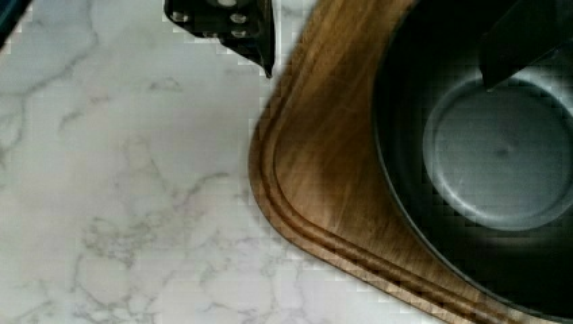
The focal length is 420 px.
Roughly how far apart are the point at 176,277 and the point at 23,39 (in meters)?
0.195

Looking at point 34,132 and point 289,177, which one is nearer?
point 289,177

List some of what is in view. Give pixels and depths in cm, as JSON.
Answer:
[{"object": "bowl", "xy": [492, 155], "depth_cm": 24.0}]

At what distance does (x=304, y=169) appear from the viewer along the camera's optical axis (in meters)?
0.243

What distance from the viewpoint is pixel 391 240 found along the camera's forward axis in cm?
23.3

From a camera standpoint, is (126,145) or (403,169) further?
(126,145)

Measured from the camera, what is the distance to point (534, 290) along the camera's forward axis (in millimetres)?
183

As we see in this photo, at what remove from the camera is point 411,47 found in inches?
8.18

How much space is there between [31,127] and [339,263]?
215mm

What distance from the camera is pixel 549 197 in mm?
233

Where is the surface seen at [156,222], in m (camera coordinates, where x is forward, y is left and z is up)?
(0.256, 0.084, -0.039)

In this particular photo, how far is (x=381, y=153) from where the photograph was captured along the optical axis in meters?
0.178

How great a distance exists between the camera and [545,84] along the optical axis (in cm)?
24.2

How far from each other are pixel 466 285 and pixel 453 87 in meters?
0.112

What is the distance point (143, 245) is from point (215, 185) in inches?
2.19

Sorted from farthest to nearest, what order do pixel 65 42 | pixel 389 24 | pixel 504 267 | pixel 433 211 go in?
pixel 65 42, pixel 389 24, pixel 433 211, pixel 504 267

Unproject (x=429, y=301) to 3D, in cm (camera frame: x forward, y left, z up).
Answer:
(22.6, -7.4, -7.8)

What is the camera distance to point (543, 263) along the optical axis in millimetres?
208
